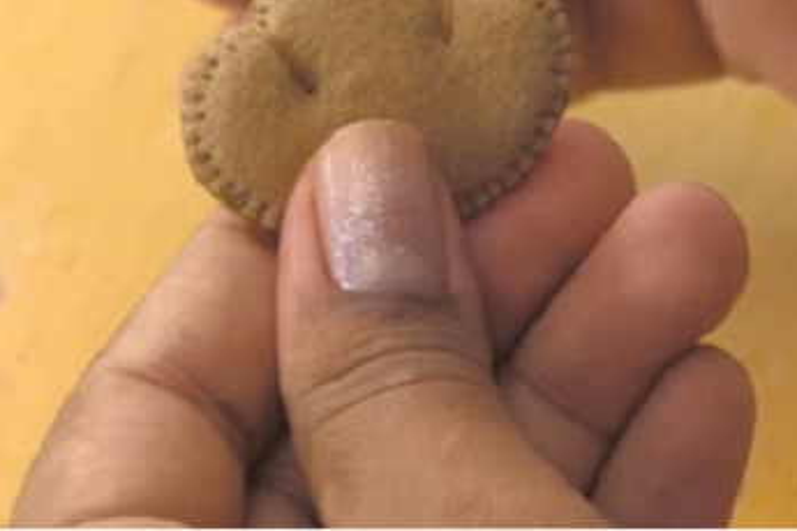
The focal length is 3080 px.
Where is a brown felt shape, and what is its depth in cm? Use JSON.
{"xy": [377, 63], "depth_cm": 29.9}
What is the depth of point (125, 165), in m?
0.382
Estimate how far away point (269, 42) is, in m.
0.298
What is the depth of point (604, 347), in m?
0.313
